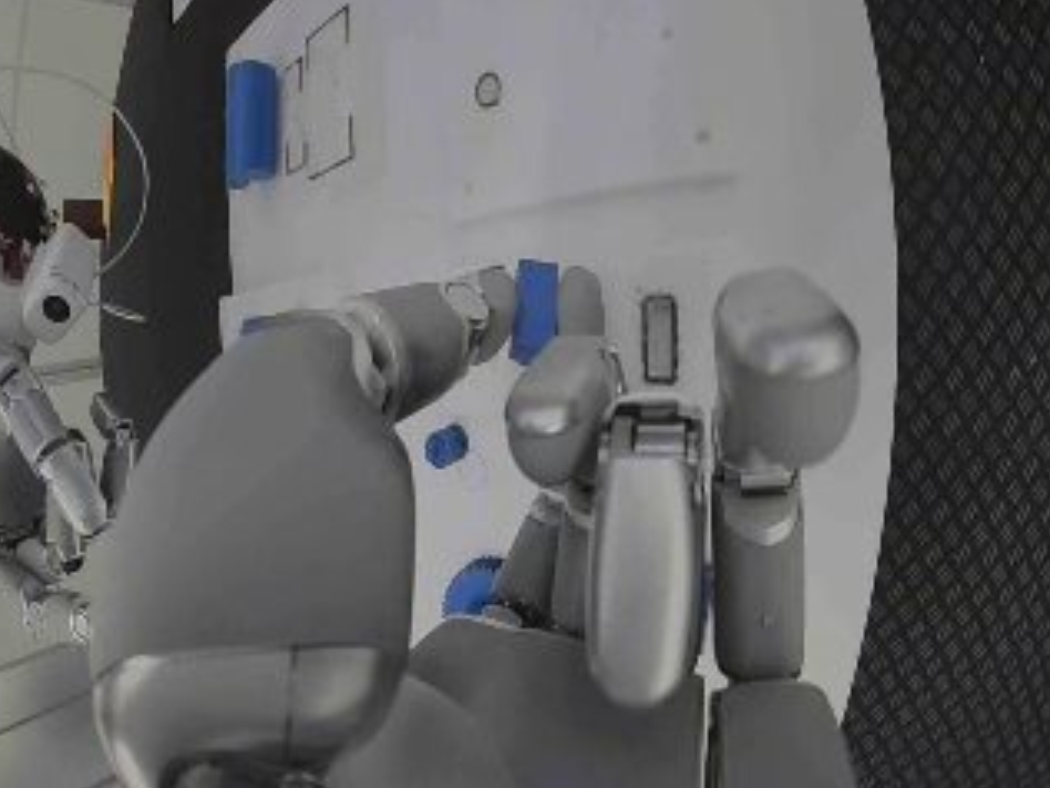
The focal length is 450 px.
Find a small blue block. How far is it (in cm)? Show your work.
Location: (254, 88)
Opposite edges: (252, 61), (252, 181)
Size in pixels = 181 - 61 = 120 px
Physical size ≈ 6.6 cm
Distance from the camera = focal length × physical size / size in pixels = 450 × 6.6 / 120 = 24.8 cm
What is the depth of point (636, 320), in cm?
15.0
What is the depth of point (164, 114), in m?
0.450
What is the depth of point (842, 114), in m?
0.103
